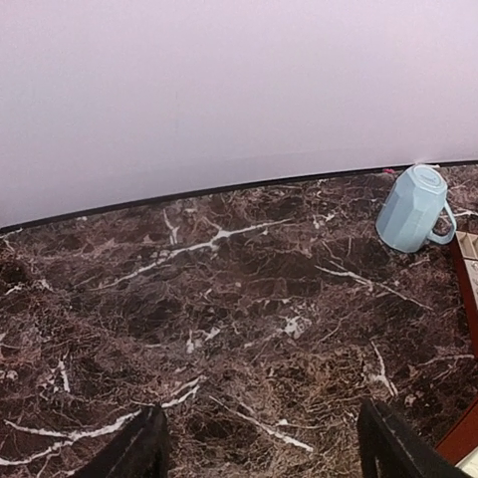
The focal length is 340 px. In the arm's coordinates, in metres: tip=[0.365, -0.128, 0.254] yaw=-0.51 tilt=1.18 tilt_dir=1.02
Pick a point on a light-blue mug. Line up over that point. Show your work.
Light-blue mug: pixel (416, 201)
Where the gripper would land: (240, 475)
Gap right in the picture ≈ 0.218 m
Gap up in the picture ≈ 0.291 m
Picture right, in the arm's axes = (cos(yaw), sin(yaw)) = (cos(-0.51), sin(-0.51)) = (0.873, -0.488)
Picture up, in the arm's axes = (-sin(yaw), cos(yaw)) = (0.488, 0.873)
Move = gap right × picture right + gap up × picture up = 0.218 × (0.873, -0.488) + 0.291 × (0.488, 0.873) = (0.332, 0.148) m
New position = tip + move = (0.365, -0.128) + (0.332, 0.148) = (0.697, 0.020) m
Distance to move = √(0.332² + 0.148²) = 0.363 m
Lined up before the move (within 0.02 m)? 0.363 ≥ 0.02, so no
